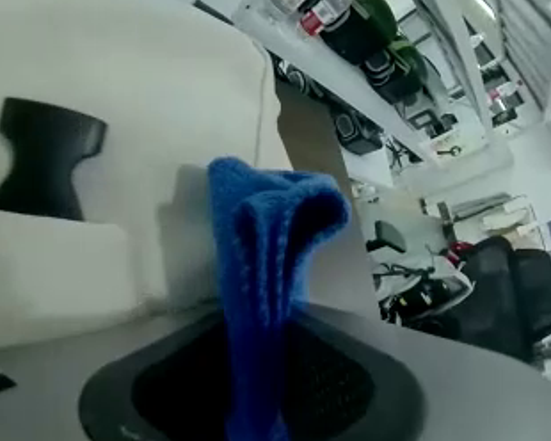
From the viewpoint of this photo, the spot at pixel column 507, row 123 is 137 centimeters away.
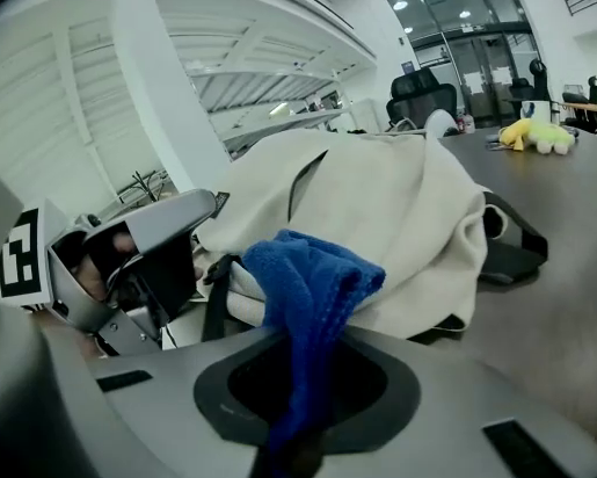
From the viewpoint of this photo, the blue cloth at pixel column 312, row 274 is 10 centimeters away.
